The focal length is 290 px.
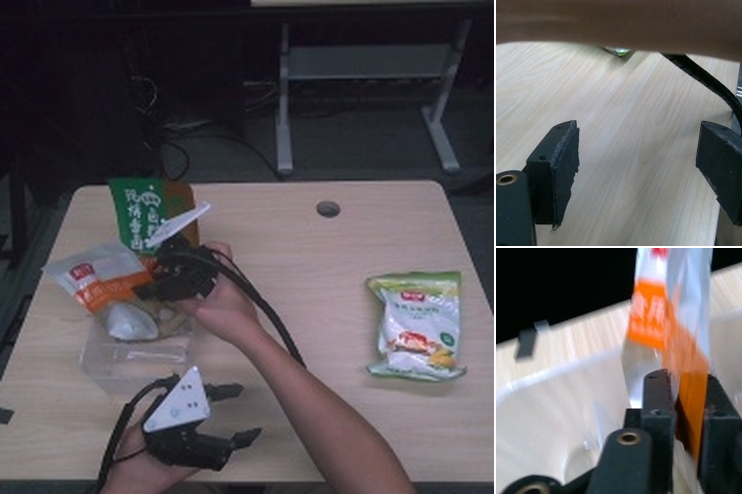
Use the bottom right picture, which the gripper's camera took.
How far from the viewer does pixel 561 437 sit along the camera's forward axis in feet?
0.77

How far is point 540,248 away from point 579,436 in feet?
2.09

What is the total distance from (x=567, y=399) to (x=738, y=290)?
0.790ft

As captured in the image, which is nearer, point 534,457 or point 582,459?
point 534,457

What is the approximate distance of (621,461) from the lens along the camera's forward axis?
0.06 meters

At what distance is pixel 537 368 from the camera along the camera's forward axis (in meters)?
0.33

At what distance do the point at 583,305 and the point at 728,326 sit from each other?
0.74 metres

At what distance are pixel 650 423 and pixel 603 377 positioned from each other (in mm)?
122

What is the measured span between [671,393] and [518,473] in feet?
0.47

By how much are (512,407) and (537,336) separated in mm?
187

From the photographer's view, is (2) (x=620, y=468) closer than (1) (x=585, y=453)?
Yes

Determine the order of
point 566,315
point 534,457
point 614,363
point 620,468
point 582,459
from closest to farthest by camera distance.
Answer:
point 620,468
point 614,363
point 534,457
point 582,459
point 566,315

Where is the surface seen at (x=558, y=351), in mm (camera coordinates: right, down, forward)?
(-68, -23, 338)

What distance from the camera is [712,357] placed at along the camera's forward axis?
0.671 feet

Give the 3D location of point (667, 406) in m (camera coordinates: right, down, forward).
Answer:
(0.014, 0.010, 0.081)

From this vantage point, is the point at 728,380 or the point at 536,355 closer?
the point at 728,380

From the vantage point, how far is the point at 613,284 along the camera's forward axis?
84.0cm

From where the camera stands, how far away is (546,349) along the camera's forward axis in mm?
344

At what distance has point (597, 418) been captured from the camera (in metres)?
0.23

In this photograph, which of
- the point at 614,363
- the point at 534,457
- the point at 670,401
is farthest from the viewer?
the point at 534,457

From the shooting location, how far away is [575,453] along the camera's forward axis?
0.25 meters

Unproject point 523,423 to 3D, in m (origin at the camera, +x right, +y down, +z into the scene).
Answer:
(-0.064, 0.036, 0.201)

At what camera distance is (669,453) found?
0.08m
